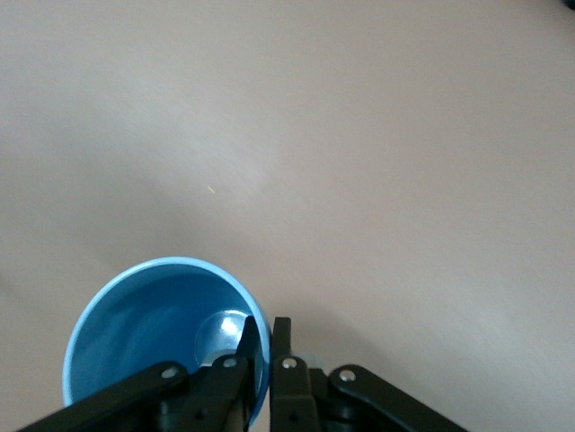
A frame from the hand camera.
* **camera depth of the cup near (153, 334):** 0.185m.
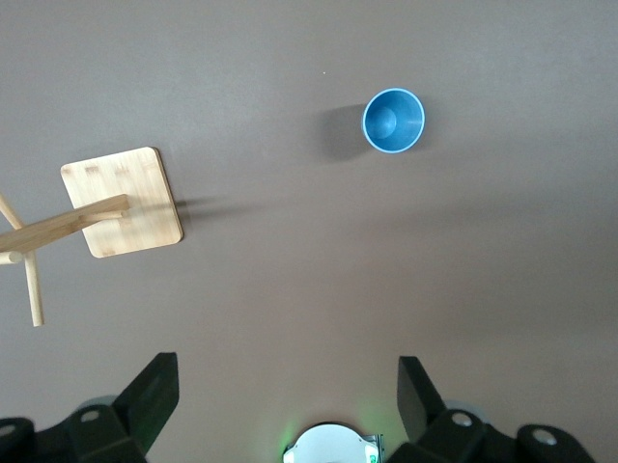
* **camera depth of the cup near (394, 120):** 0.575m.
